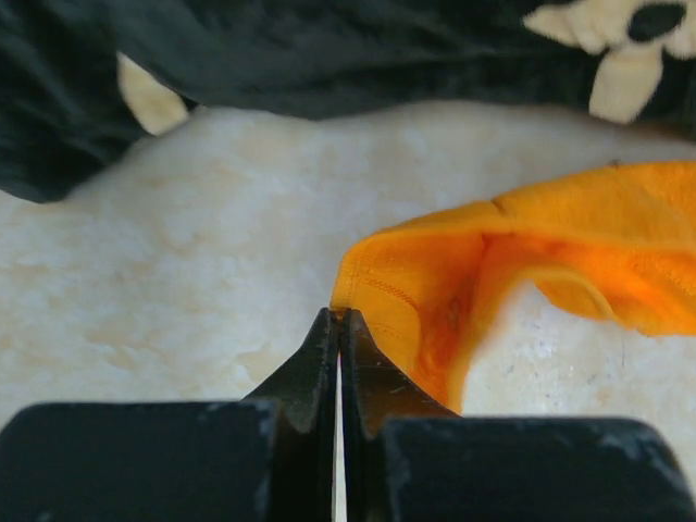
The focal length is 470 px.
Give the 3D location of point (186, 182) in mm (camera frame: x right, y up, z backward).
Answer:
(-132, 64, -381)

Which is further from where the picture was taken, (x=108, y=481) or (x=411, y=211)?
(x=411, y=211)

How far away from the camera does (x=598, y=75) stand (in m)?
0.29

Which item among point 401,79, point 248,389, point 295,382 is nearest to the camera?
point 295,382

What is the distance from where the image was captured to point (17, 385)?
1.214 ft

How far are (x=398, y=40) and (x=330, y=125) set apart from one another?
12.4cm

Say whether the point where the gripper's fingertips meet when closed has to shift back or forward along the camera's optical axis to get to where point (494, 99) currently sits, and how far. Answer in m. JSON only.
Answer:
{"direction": "forward", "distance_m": 0.161}

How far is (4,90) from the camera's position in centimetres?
28.6

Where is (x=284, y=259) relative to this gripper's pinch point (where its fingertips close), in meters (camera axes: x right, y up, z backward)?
(-0.048, 0.021, -0.222)

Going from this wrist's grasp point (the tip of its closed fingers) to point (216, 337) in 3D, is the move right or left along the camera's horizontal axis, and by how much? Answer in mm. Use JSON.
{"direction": "left", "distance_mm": 101}

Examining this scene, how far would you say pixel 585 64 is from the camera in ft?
0.94

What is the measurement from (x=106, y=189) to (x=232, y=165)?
0.352ft

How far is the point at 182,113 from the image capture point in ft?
1.13

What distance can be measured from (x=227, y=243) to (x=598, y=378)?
303 millimetres

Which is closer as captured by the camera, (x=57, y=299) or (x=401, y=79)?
(x=401, y=79)

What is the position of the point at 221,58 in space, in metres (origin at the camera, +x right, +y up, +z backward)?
(-0.076, 0.122, -0.280)

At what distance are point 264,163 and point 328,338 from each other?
0.29 m

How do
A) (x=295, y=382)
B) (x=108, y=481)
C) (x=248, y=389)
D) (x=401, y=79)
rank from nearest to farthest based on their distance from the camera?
(x=108, y=481) → (x=295, y=382) → (x=401, y=79) → (x=248, y=389)

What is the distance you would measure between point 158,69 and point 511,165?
0.27 metres

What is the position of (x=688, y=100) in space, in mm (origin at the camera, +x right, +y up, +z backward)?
(213, 100, -293)

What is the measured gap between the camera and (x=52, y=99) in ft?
0.98

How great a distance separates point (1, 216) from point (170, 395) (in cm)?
20.7

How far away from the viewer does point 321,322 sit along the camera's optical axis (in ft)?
0.43

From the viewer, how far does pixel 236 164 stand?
380 mm

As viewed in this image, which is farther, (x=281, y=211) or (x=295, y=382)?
(x=281, y=211)

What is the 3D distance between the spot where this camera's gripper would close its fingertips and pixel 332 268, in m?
0.22

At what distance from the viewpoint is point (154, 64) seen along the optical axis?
11.54 inches
